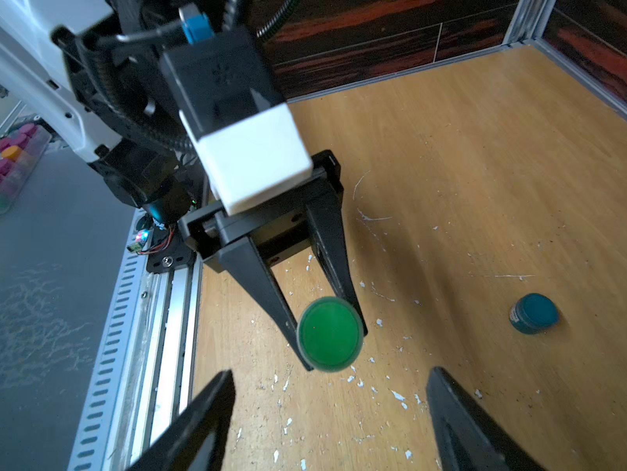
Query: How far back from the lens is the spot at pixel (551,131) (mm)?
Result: Around 420 millimetres.
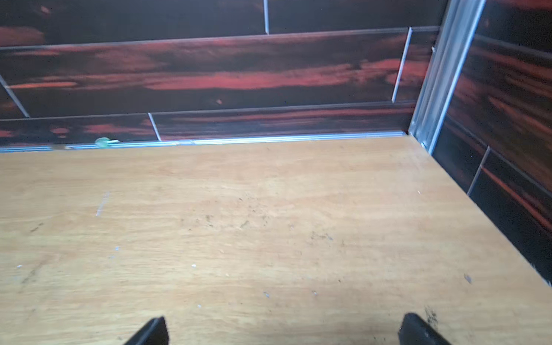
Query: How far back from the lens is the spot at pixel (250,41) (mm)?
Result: Around 384 millimetres.
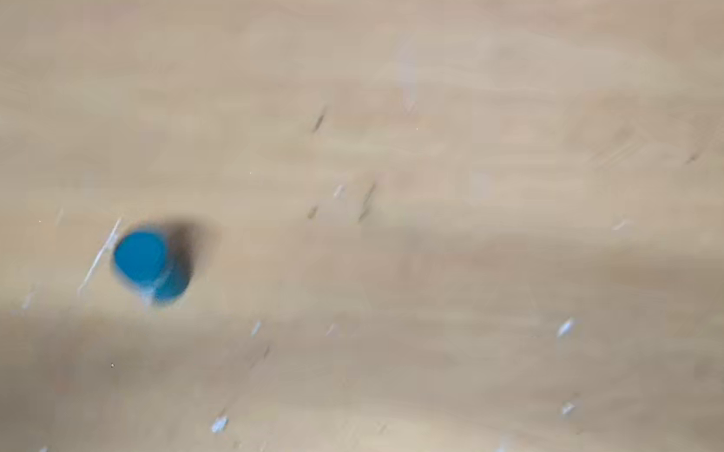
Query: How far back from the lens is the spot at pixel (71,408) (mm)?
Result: Around 343 millimetres.
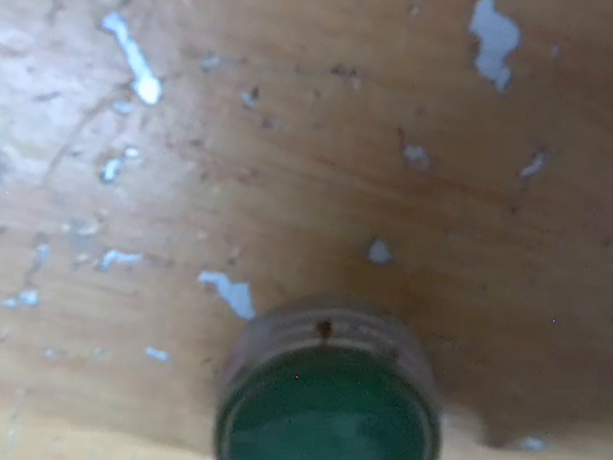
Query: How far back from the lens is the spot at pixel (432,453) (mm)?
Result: Around 92 millimetres.
